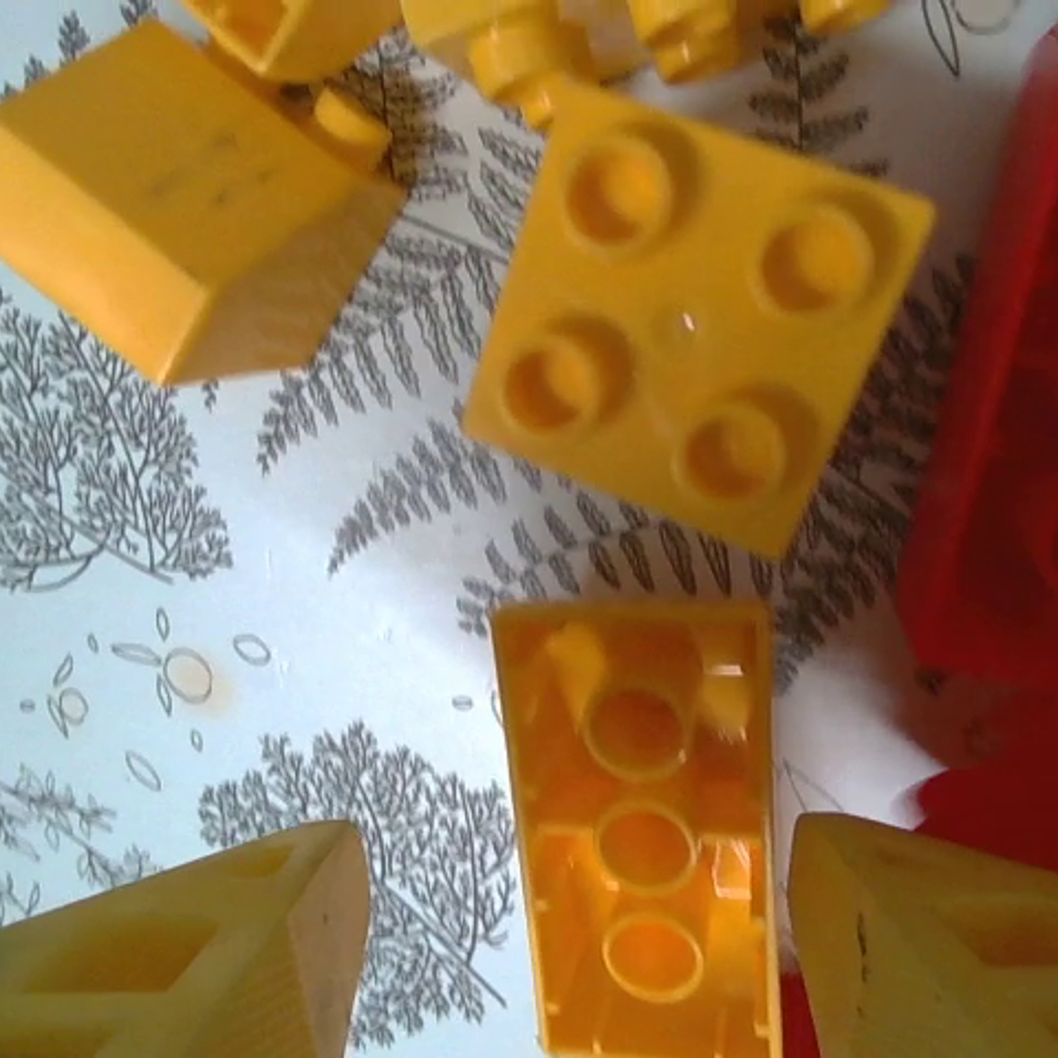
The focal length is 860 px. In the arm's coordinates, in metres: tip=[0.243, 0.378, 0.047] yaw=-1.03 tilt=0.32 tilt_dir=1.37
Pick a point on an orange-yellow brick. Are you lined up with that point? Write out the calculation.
Orange-yellow brick: pixel (638, 706)
Going straight down, the gripper lands at: (596, 812)
Offset right in the picture ≈ 0.005 m
Offset up in the picture ≈ 0.014 m
Picture right, in the arm's axes = (cos(yaw), sin(yaw)) = (cos(-1.03), sin(-1.03)) = (0.515, -0.857)
Picture up, in the arm's axes = (-sin(yaw), cos(yaw)) = (0.857, 0.515)
Move = offset right × picture right + offset up × picture up = 0.005 × (0.515, -0.857) + 0.014 × (0.857, 0.515) = (0.015, 0.003) m
Target = tip + move = (0.243, 0.378) + (0.015, 0.003) = (0.258, 0.381) m
Distance to move = √(0.015² + 0.003²) = 0.015 m
Lined up (within 0.02 m)? 0.015 < 0.02, so yes
